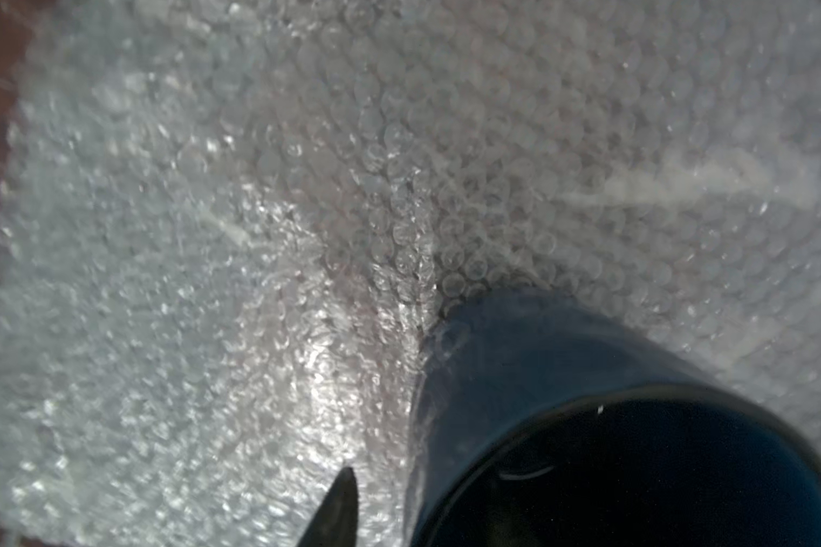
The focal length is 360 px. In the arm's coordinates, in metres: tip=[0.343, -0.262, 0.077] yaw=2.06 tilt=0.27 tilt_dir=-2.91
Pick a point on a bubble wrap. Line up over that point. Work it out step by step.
Bubble wrap: pixel (317, 143)
Going straight down, the gripper lands at: (415, 481)
Error right in the picture ≈ -0.032 m
Error up in the picture ≈ 0.086 m
Picture right, in the arm's axes = (cos(yaw), sin(yaw)) = (cos(2.06), sin(2.06)) = (-0.470, 0.883)
Picture up, in the arm's axes = (-sin(yaw), cos(yaw)) = (-0.883, -0.470)
Move = error right × picture right + error up × picture up = -0.032 × (-0.470, 0.883) + 0.086 × (-0.883, -0.470) = (-0.061, -0.069) m
Target = tip + move = (0.343, -0.262) + (-0.061, -0.069) = (0.282, -0.331) m
Distance to move = √((-0.061)² + (-0.069)²) = 0.092 m
Lined up before the move (within 0.02 m)? 0.092 ≥ 0.02, so no
